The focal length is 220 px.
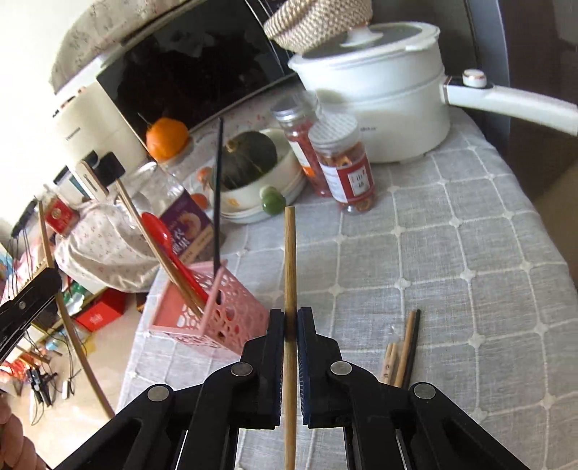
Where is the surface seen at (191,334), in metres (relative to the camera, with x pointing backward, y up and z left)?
(-0.199, -0.075, 0.081)

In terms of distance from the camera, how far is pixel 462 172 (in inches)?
11.98

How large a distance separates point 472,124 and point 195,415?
1.755ft

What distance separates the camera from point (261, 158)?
14.52 inches

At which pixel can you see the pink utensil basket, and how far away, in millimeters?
(224, 318), 228 millimeters

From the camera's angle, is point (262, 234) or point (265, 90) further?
point (265, 90)

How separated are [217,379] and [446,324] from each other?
0.225m

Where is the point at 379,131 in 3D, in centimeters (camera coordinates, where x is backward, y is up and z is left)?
(-32.0, 15.0, -12.1)

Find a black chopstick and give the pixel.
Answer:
[218, 195]

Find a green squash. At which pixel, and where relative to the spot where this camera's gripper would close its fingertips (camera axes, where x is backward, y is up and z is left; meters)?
[253, 162], offset (-0.236, 0.151, 0.054)

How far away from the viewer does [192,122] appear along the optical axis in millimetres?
507

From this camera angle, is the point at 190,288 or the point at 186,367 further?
the point at 186,367

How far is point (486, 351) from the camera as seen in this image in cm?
17.4

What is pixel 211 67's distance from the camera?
1.444ft

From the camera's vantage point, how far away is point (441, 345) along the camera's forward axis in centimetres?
20.1

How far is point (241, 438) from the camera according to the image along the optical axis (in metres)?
0.214

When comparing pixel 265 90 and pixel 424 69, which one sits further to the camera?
pixel 265 90

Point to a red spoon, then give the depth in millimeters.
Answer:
(162, 235), 247 millimeters

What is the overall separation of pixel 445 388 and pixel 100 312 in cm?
116.3

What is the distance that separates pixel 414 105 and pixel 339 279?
246 mm

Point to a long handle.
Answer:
(512,105)

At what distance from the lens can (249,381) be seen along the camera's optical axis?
6.7 cm
